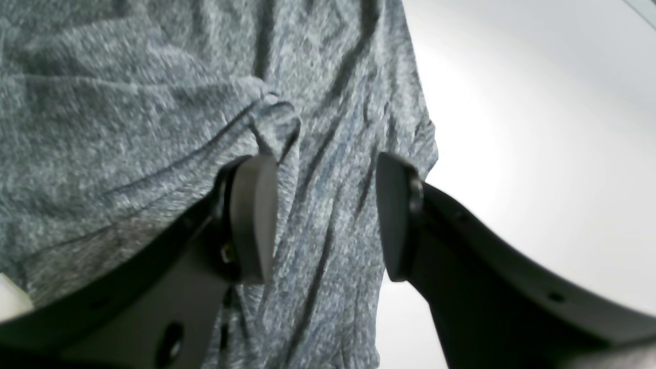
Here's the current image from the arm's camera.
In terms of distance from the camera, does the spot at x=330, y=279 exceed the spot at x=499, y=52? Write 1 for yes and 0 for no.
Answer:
0
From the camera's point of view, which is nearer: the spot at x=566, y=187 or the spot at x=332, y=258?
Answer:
The spot at x=332, y=258
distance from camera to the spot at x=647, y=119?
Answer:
32 cm
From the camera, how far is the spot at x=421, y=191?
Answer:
8 cm
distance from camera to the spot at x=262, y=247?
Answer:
9 cm
